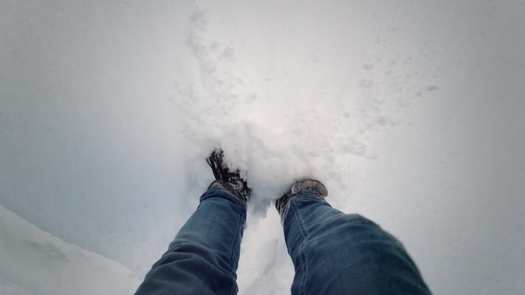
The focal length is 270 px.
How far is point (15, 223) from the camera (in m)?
0.808
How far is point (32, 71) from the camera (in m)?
0.685
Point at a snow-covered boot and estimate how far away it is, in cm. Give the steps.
Position in the image: (227, 177)
Edges: (209, 155), (247, 201)
Span in pixels = √((247 - 209)² + (201 - 155)²) = 60 px
Physical span ≈ 18.2 cm
Depth = focal length · physical span / span in pixels = 270 · 18.2 / 60 = 81.9 cm
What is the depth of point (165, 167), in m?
0.817
